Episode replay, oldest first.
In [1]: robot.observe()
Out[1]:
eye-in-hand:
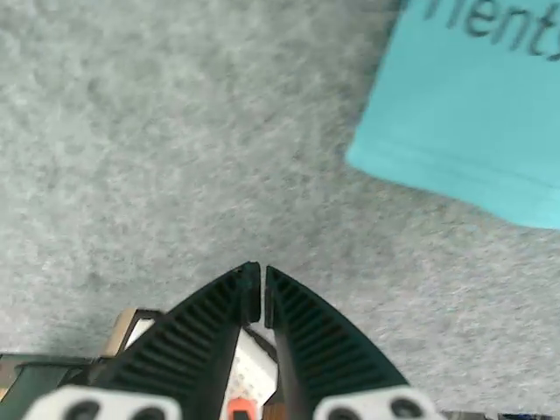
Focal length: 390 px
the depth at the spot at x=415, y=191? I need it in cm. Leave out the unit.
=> 19.6
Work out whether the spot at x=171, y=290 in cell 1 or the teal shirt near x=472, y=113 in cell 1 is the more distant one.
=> spot at x=171, y=290 in cell 1
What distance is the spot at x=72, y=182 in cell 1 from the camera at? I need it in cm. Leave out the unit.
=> 20.9
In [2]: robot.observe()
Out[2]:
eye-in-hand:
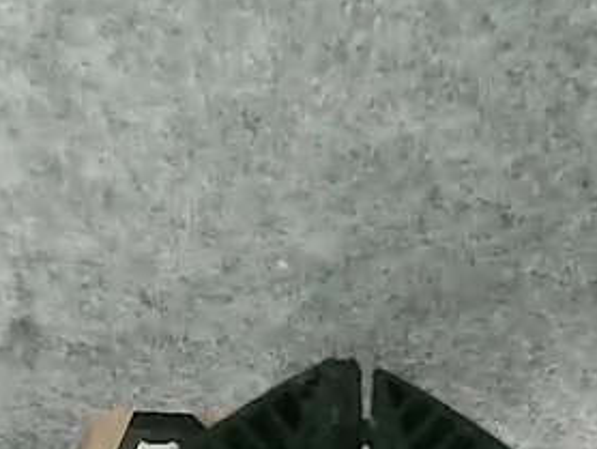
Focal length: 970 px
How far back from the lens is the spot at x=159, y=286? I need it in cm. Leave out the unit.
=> 22.1
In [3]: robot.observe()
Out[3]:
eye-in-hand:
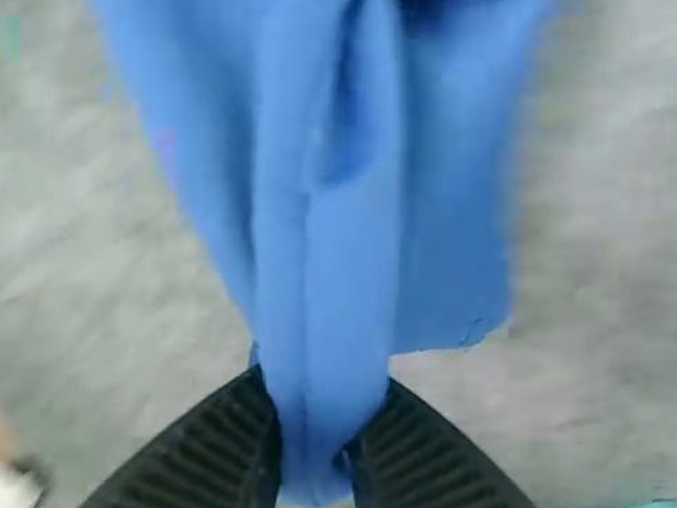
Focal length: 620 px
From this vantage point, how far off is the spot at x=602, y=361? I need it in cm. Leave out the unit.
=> 24.1
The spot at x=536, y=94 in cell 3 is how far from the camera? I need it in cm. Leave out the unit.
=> 20.3
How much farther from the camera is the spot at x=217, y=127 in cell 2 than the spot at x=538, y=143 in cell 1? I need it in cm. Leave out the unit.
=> 3.4
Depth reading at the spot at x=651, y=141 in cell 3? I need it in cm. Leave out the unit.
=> 20.9
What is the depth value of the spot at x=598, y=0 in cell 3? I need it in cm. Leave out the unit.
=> 19.3
